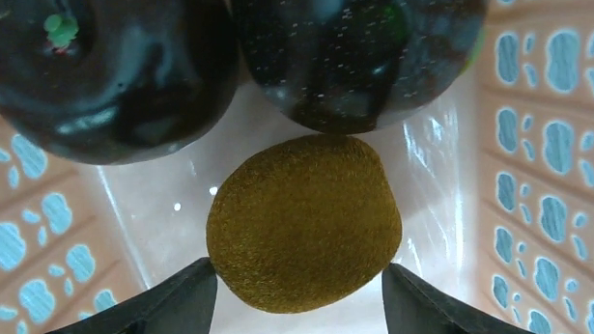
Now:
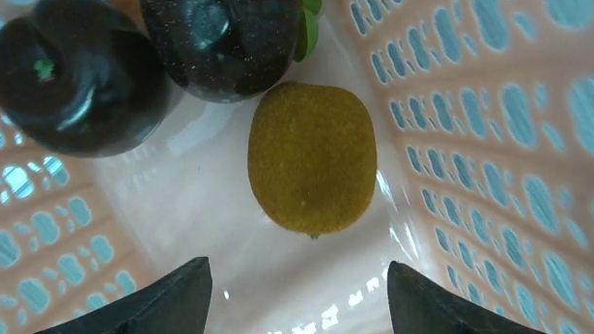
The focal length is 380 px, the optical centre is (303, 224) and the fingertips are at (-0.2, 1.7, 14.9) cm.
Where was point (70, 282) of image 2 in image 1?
[37, 317]
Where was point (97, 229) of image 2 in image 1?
[78, 237]
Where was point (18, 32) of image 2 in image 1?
out of view
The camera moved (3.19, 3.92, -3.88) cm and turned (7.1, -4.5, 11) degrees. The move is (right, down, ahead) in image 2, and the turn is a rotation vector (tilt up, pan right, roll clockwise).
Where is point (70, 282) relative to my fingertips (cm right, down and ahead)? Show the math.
Match in image 1: (37, 317)
Lens distortion: small
With the camera's turn undone = (37, 317) rotated by (-7.1, 4.5, -11) degrees = (95, 410)
Disparity in y = 410 - 282 = 128 px
Pixels from centre = 410 - 224 = 186 px
Depth = (focal length * move down - pixels from centre * move ahead) / disparity = (380 * 3.92 - 186 * (-3.88)) / 128 = (1489.6 - (-721.68)) / 128 = 2211.28 / 128 = 17.3 cm
Right of the camera = (x - centre x) * depth / focal length = (70 - 303) * 17.3 / 380 = -10.6 cm
Down from the camera = (y - centre y) * depth / focal length = (282 - 224) * 17.3 / 380 = 2.6 cm
Offset = (right, down, depth) - fingertips = (-10.6, 2.6, 17.3) - (-0.2, 1.7, 14.9) = (-10.4, 0.9, 2.4) cm
Would closing now pinch that exact spot? no
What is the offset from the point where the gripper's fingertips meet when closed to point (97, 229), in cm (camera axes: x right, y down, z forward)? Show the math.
Match in image 1: (78, 237)
Lens distortion: small
With the camera's turn undone = (78, 237) rotated by (-7.1, 4.5, -11) degrees = (124, 322)
Disparity in y = 322 - 229 = 93 px
Pixels from centre = 322 - 224 = 98 px
Depth = (focal length * move down - pixels from centre * move ahead) / disparity = (380 * 3.92 - 98 * (-3.88)) / 93 = (1489.6 - (-380.24)) / 93 = 1869.84 / 93 = 20.1 cm
Right of the camera = (x - centre x) * depth / focal length = (97 - 303) * 20.1 / 380 = -10.9 cm
Down from the camera = (y - centre y) * depth / focal length = (229 - 224) * 20.1 / 380 = 0.3 cm
Offset = (right, down, depth) - fingertips = (-10.9, 0.3, 20.1) - (-0.2, 1.7, 14.9) = (-10.7, -1.4, 5.2) cm
Would closing now pinch that exact spot? no
